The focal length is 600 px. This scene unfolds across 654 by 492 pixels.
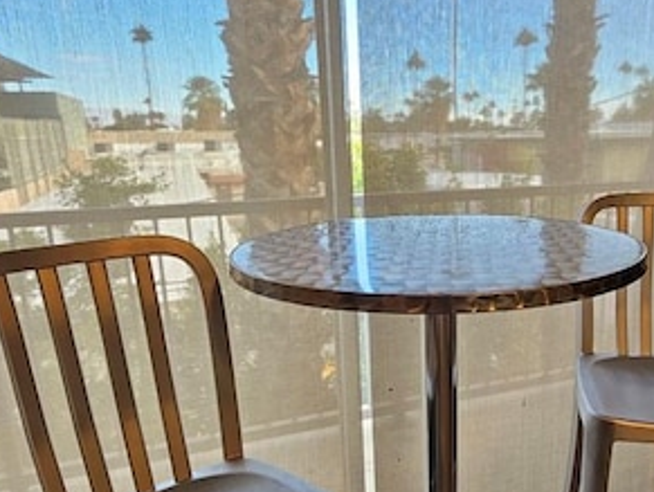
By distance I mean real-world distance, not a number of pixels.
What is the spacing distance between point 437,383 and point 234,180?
2.25 feet

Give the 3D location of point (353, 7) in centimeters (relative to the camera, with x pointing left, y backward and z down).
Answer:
(-8, -138, -52)

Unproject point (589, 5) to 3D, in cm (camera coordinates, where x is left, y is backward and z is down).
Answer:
(-67, -146, -60)

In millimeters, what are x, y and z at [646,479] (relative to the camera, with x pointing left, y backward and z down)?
(-1061, -1785, 776)

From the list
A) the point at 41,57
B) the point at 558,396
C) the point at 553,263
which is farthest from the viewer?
the point at 558,396

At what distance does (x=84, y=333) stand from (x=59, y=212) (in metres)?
0.26

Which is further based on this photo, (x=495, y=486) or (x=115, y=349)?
(x=495, y=486)

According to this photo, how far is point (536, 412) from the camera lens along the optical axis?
5.32ft

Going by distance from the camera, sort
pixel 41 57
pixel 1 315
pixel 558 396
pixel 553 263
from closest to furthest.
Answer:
pixel 553 263
pixel 1 315
pixel 41 57
pixel 558 396

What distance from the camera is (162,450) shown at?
58.6 inches

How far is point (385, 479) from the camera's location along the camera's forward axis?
5.16ft

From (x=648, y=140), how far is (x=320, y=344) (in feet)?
3.45

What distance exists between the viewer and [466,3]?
140 centimetres

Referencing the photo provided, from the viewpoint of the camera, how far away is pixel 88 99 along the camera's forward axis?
1324 millimetres

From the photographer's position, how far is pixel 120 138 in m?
1.35

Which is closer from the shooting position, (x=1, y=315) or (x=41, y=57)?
(x=1, y=315)

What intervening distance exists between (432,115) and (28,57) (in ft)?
2.70

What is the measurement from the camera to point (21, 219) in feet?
4.40

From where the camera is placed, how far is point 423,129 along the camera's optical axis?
145 centimetres

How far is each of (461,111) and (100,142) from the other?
2.61 feet

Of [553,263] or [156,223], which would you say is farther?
[156,223]

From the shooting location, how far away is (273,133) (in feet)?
4.61

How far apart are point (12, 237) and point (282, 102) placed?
61cm
